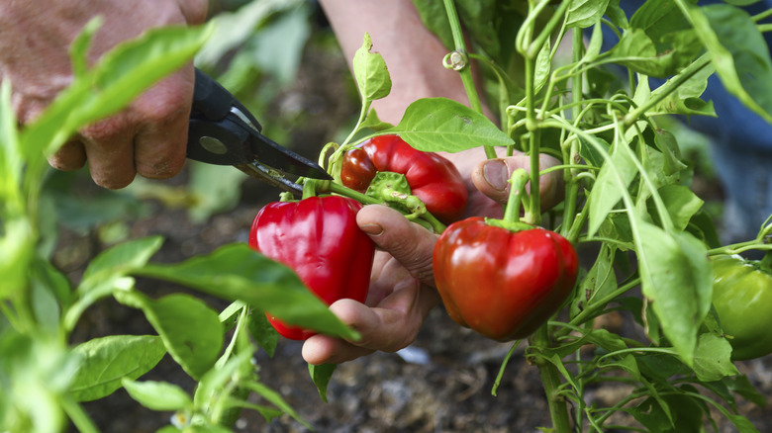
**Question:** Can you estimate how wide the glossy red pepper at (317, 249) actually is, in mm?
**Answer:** It measures about 73 millimeters.

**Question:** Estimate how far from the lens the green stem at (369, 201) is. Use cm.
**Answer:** 58.6 centimeters.

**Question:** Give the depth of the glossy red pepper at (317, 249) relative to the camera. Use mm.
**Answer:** Roughly 561 millimeters.

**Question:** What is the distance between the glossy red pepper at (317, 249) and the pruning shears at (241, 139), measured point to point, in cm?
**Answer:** Approximately 9.0 centimeters.

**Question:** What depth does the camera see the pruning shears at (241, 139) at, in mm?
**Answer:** Close to 599 millimeters.

